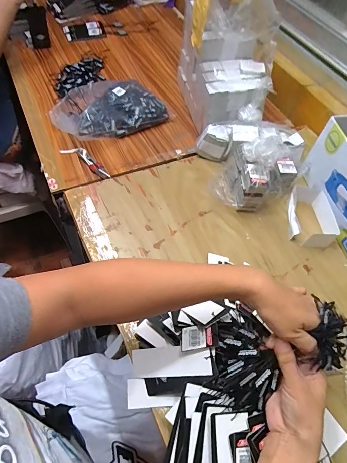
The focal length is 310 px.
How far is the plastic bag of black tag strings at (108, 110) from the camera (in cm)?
73.6
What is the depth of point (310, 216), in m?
0.57
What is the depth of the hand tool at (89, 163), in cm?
66.9
